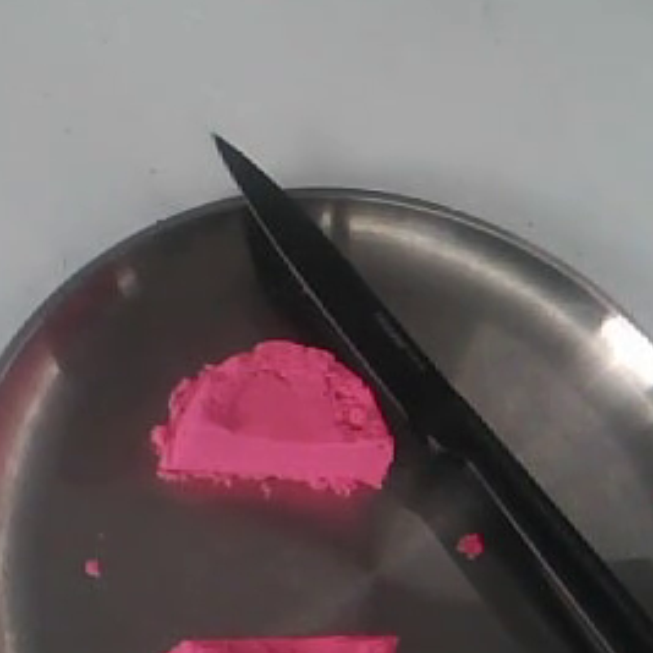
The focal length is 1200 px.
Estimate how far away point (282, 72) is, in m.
0.440
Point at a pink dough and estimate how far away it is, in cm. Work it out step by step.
Location: (280, 412)
Endpoints: (169, 404), (381, 422)
Span in the image = sqrt((381 - 169)^2 + (422 - 404)^2) = 213 px
Actual span: about 6.6 cm
Depth = focal length * actual span / span in the image = 1200 * 6.6 / 213 = 37.2 cm
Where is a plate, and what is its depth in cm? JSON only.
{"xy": [84, 563], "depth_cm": 35.5}
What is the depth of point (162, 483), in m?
0.370
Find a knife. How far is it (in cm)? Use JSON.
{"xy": [607, 629], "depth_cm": 37.7}
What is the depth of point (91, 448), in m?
0.367
